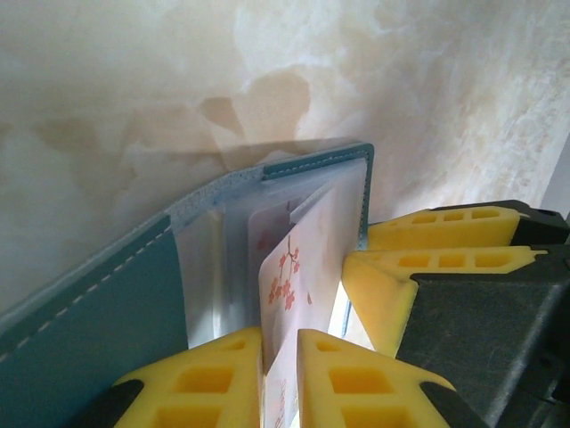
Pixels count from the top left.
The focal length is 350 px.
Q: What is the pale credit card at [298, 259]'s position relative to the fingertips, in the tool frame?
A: right: 0.005 m, up: 0.016 m, forward: 0.017 m
